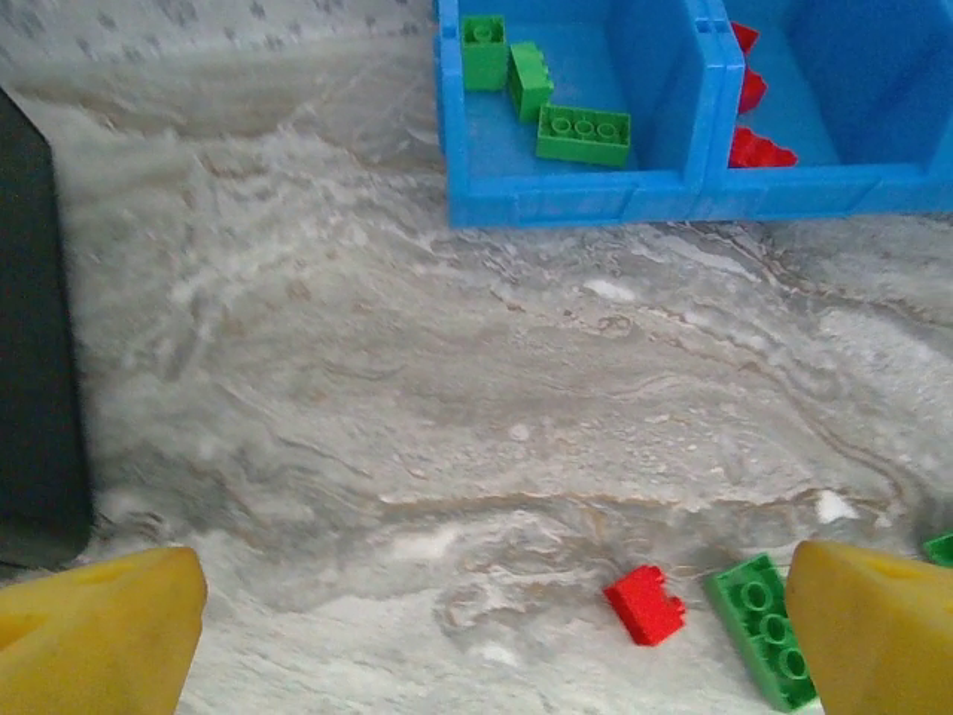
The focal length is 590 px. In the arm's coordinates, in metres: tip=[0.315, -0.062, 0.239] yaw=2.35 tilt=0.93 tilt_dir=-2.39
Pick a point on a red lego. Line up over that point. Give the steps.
Red lego: at (652, 614)
Where the gripper would land: (476, 637)
Gap right in the image ≈ 0.081 m
Gap up in the image ≈ 0.009 m
Image right, in the arm's axes = (cos(yaw), sin(yaw)) = (cos(2.35), sin(2.35)) = (-0.703, 0.711)
Image up, in the arm's axes = (-sin(yaw), cos(yaw)) = (-0.711, -0.703)
Move = gap right × image right + gap up × image up = 0.081 × (-0.703, 0.711) + 0.009 × (-0.711, -0.703) = (-0.063, 0.051) m
Goal = tip + move = (0.315, -0.062) + (-0.063, 0.051) = (0.252, -0.011) m
Distance to move = √((-0.063)² + 0.051²) = 0.081 m
Lined up before moving (within 0.02 m)? 0.081 ≥ 0.02, so no
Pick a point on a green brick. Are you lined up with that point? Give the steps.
Green brick: at (571, 134)
Where the gripper would land: (476, 637)
Gap right in the image ≈ 0.062 m
Gap up in the image ≈ 0.321 m
Image right, in the arm's axes = (cos(yaw), sin(yaw)) = (cos(2.35), sin(2.35)) = (-0.703, 0.711)
Image up, in the arm's axes = (-sin(yaw), cos(yaw)) = (-0.711, -0.703)
Move = gap right × image right + gap up × image up = 0.062 × (-0.703, 0.711) + 0.321 × (-0.711, -0.703) = (-0.272, -0.182) m
Goal = tip + move = (0.315, -0.062) + (-0.272, -0.182) = (0.043, -0.244) m
Distance to move = √((-0.272)² + (-0.182)²) = 0.327 m
Lined up (within 0.02 m)? 0.327 ≥ 0.02, so no
